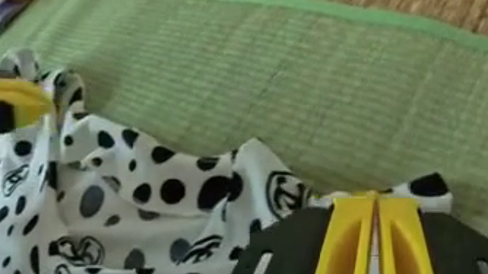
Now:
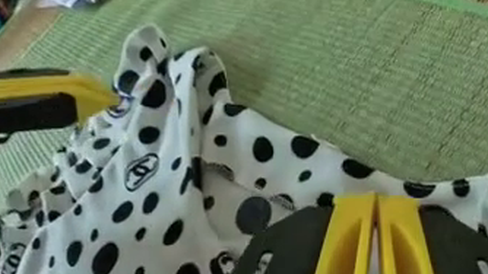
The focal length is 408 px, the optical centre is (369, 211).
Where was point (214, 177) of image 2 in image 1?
[65, 174]
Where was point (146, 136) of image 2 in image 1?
[21, 149]
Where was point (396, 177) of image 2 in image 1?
[200, 154]
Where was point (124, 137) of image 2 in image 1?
[4, 152]
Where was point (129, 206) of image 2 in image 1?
[5, 209]
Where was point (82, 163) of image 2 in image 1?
out of view
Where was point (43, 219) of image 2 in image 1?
out of view
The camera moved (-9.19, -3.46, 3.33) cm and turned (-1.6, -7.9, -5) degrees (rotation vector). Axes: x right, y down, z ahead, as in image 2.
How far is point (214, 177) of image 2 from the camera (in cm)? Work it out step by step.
In image 1: (65, 174)
Lens distortion: too large to triangulate
Estimated depth ≈ 28.1 cm
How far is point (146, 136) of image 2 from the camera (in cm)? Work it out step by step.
In image 1: (21, 149)
Lens distortion: too large to triangulate
Estimated depth ≈ 31.1 cm
